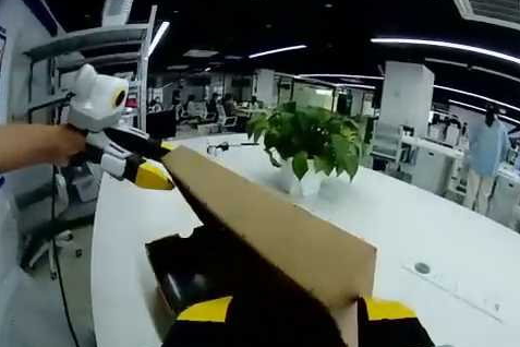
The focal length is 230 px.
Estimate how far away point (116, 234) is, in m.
0.436
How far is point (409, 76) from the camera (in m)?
4.430
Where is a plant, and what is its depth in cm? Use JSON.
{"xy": [311, 143], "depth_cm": 63.3}
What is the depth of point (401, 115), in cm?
482.2
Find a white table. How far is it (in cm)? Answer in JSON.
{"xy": [469, 301], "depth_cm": 33.3}
